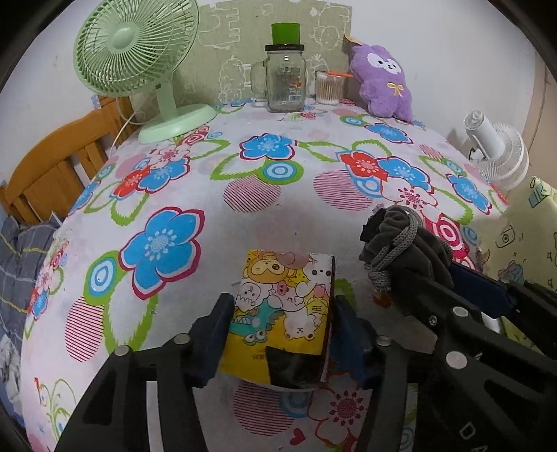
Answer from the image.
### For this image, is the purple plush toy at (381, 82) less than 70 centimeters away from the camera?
yep

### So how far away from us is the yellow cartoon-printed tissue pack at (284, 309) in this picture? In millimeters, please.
99 millimeters

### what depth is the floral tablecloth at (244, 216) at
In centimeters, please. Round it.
18 centimeters

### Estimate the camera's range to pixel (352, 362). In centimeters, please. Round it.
7 centimeters

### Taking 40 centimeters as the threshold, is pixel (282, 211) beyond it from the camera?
nope

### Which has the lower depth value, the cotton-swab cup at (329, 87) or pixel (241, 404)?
pixel (241, 404)

